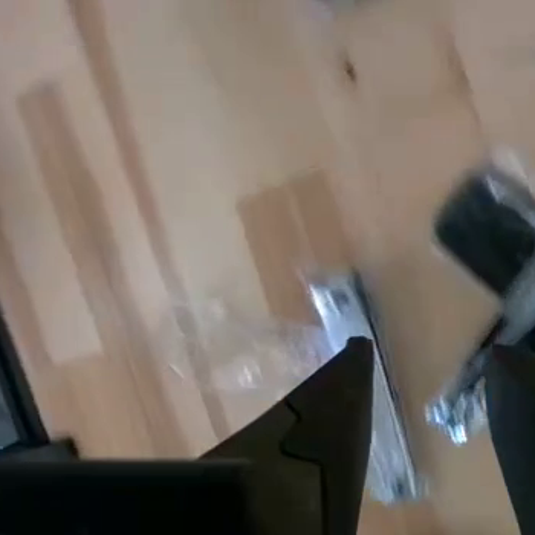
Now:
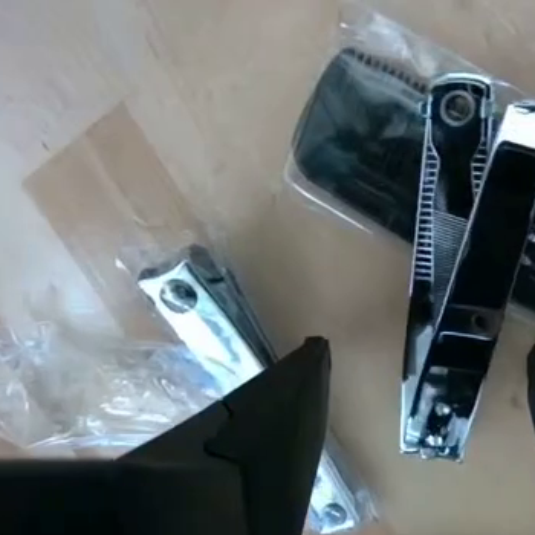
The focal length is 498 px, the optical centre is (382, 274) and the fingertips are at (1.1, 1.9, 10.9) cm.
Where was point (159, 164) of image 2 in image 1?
[337, 213]
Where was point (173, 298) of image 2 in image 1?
[327, 298]
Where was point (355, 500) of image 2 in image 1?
[416, 480]
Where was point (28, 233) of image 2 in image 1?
[226, 237]
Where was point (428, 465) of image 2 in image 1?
[466, 452]
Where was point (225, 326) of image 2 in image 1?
[363, 325]
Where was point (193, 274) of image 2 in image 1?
[351, 288]
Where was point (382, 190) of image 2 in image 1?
[491, 261]
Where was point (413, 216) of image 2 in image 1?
[507, 279]
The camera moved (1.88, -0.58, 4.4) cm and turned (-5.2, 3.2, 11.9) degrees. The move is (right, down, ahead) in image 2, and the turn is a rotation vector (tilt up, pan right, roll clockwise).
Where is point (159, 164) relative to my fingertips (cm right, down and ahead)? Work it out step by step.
In image 1: (337, 213)
Lens distortion: small
Corrected for the turn = (337, 213) rotated by (5.2, -3.2, -11.9) degrees = (291, 180)
Parallax in x = 291 - 159 = 132 px
Pixels from centre = 291 - 382 = -91 px
Depth = (focal length · move right - pixels from centre · move ahead) / parallax = (498 · 1.88 - (-91) · 4.4) / 132 = (936.24 - (-400.4)) / 132 = 1336.64 / 132 = 10.1 cm
Right of the camera = (x - centre x) · depth / focal length = (159 - 382) · 10.1 / 498 = -4.5 cm
Down from the camera = (y - centre y) · depth / focal length = (164 - 274) · 10.1 / 498 = -2.2 cm
From the fingertips = (right, down, depth) - fingertips = (-4.5, -2.2, 10.1) - (1.1, 1.9, 10.9) = (-5.6, -4.1, -0.8) cm
Between the fingers? no
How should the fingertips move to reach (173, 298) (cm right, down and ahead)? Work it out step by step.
In image 1: (327, 298)
Lens distortion: small
Corrected for the turn = (327, 298) rotated by (5.2, -3.2, -11.9) degrees = (300, 267)
Parallax in x = 300 - 173 = 127 px
Pixels from centre = 300 - 382 = -82 px
Depth = (focal length · move right - pixels from centre · move ahead) / parallax = (498 · 1.88 - (-82) · 4.4) / 127 = (936.24 - (-360.8)) / 127 = 1297.04 / 127 = 10.2 cm
Right of the camera = (x - centre x) · depth / focal length = (173 - 382) · 10.2 / 498 = -4.3 cm
Down from the camera = (y - centre y) · depth / focal length = (298 - 274) · 10.2 / 498 = 0.5 cm
From the fingertips = (right, down, depth) - fingertips = (-4.3, 0.5, 10.2) - (1.1, 1.9, 10.9) = (-5.4, -1.4, -0.7) cm
Between the fingers? no
